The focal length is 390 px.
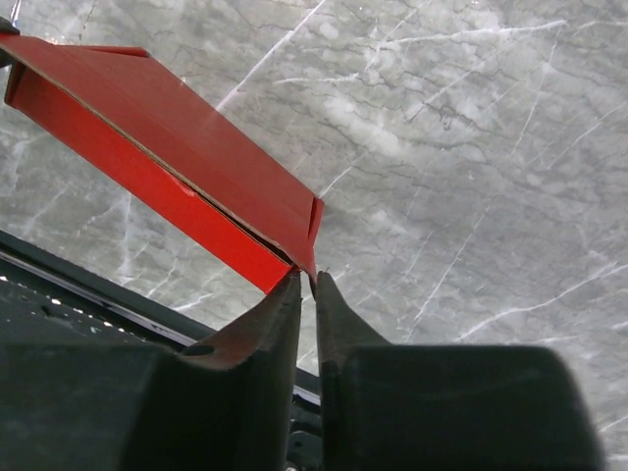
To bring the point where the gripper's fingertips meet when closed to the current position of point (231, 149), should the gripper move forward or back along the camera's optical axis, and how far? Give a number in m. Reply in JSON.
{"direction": "forward", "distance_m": 0.031}

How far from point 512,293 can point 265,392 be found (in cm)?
22.2

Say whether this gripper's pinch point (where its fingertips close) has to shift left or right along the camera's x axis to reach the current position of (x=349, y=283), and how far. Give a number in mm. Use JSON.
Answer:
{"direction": "right", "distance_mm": 24}

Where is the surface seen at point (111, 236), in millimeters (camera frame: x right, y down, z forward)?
(-138, 2, 252)

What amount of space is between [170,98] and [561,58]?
198 mm

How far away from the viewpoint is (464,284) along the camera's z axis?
0.251 meters

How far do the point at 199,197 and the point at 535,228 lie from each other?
0.649 feet

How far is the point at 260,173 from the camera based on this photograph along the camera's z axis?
18.4cm

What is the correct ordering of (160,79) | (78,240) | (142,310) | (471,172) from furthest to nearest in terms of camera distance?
(142,310) → (78,240) → (471,172) → (160,79)

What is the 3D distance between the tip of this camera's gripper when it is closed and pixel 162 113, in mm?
88

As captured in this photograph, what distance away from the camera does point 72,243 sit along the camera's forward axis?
0.838 feet

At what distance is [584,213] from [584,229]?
10mm

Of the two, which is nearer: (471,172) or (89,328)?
(471,172)

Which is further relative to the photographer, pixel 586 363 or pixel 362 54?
pixel 586 363

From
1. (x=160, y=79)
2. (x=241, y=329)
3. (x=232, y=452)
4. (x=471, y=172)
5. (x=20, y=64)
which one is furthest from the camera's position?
(x=471, y=172)

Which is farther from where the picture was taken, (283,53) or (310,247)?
(283,53)

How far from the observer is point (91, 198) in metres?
0.243

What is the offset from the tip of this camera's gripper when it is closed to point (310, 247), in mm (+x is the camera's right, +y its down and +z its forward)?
(1, -13, 8)

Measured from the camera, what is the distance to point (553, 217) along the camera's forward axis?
23.1cm

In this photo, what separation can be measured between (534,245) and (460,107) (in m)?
0.099

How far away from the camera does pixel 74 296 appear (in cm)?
27.3

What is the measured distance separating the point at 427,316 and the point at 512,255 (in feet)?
0.221

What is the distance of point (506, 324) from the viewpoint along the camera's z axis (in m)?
0.260

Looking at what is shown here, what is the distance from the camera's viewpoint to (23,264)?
26.6 cm

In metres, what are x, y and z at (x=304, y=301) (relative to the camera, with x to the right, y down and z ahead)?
(-0.011, 0.046, 0.262)

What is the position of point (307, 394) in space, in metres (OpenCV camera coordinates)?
(-0.011, 0.125, 0.297)

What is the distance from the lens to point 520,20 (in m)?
0.193
